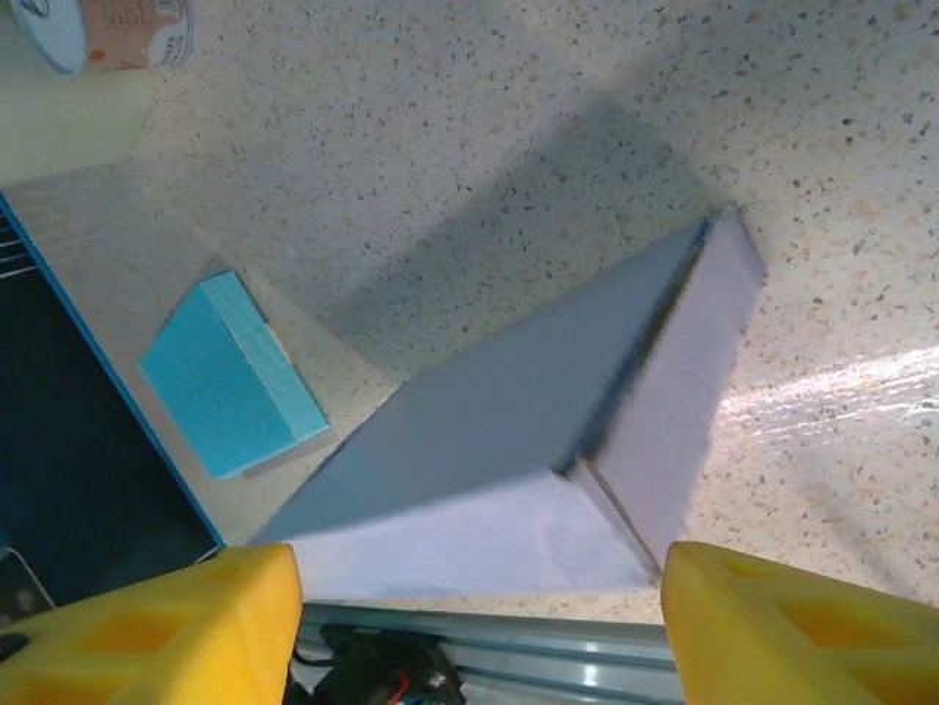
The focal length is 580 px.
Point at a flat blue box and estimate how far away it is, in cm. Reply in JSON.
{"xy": [228, 375], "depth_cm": 42.4}
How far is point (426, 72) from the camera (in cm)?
24.9
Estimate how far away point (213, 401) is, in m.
0.46
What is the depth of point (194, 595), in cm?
7.3
